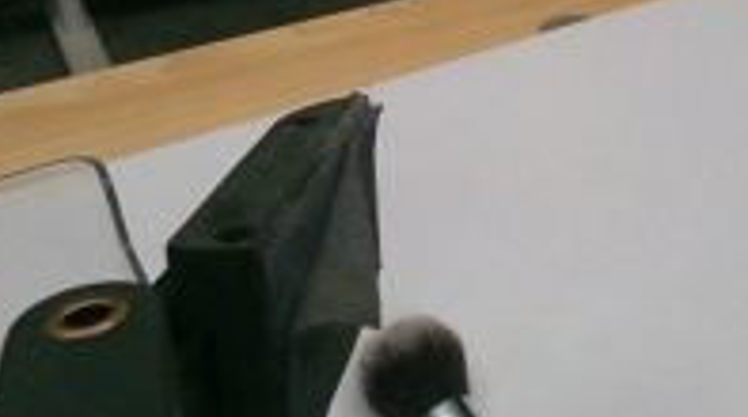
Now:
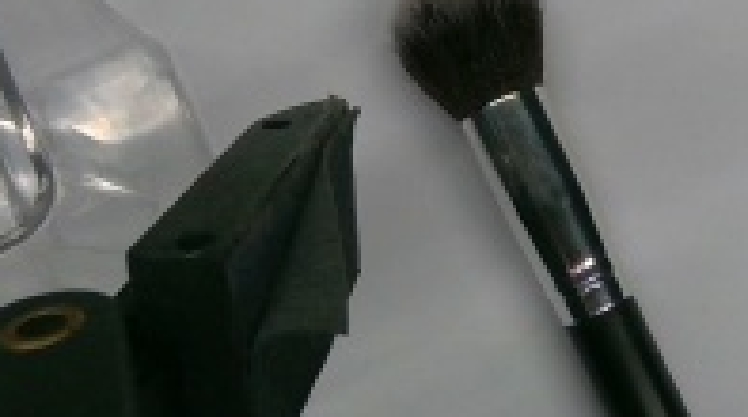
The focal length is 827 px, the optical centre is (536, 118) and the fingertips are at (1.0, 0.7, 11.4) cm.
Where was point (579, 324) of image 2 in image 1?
out of view
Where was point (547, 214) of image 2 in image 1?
out of view
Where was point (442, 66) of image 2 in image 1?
[397, 386]
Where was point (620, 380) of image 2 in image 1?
out of view
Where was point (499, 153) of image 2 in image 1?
out of view
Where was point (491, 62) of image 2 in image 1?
[431, 378]
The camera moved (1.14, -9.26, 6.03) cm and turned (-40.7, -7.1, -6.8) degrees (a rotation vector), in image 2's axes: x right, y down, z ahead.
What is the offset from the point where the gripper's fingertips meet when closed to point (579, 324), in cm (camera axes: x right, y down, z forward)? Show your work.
Match in image 1: out of view, so can't triangulate
Estimated depth ≈ 17.7 cm
Right of the camera = (x − centre x) × depth ÷ focal length = (579 − 536) × 17.7 ÷ 827 = 0.9 cm
Down from the camera = (y − centre y) × depth ÷ focal length = (324 − 118) × 17.7 ÷ 827 = 4.4 cm
Offset = (right, down, depth) − fingertips = (0.9, 4.4, 17.7) − (1.0, 0.7, 11.4) = (-0.1, 3.7, 6.3) cm
Between the fingers? no
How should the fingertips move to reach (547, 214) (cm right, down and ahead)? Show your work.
Match in image 1: out of view, so can't triangulate
Estimated depth ≈ 17.8 cm
Right of the camera = (x − centre x) × depth ÷ focal length = (547 − 536) × 17.8 ÷ 827 = 0.2 cm
Down from the camera = (y − centre y) × depth ÷ focal length = (214 − 118) × 17.8 ÷ 827 = 2.1 cm
Offset = (right, down, depth) − fingertips = (0.2, 2.1, 17.8) − (1.0, 0.7, 11.4) = (-0.8, 1.4, 6.4) cm
Between the fingers? no
